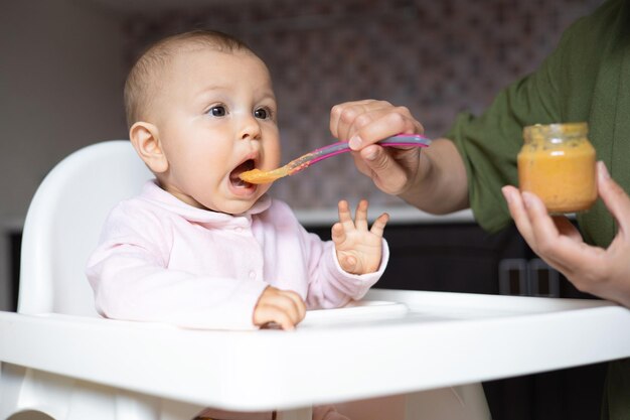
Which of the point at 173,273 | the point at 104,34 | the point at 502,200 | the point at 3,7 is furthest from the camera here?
the point at 104,34

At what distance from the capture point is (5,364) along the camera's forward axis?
84cm

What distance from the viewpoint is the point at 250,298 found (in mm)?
663

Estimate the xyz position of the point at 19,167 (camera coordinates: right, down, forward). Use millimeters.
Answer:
(-1138, -163, 2836)

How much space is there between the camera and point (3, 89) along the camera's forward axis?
276 centimetres

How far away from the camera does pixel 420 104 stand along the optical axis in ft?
9.84

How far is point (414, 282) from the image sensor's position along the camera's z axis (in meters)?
2.44

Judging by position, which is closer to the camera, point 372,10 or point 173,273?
point 173,273

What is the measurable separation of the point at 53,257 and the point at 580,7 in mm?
2458

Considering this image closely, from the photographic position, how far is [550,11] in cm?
286

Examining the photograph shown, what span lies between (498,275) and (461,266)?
121mm

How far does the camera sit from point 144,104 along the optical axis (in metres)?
0.99

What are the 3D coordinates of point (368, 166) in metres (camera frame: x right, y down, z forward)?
(0.07, -0.06, 0.96)

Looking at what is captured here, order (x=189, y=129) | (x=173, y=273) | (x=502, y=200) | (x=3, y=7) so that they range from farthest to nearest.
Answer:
(x=3, y=7) → (x=502, y=200) → (x=189, y=129) → (x=173, y=273)

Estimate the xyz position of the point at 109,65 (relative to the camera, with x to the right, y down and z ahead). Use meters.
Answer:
(-0.95, -0.66, 3.38)

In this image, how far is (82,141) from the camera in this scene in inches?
125

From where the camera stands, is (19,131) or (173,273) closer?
(173,273)

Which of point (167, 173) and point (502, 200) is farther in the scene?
point (502, 200)

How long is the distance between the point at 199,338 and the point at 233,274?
39cm

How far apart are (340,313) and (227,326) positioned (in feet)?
0.69

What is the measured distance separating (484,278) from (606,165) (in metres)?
1.47

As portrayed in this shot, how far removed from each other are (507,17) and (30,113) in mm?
1917

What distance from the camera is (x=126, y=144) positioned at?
3.67 ft
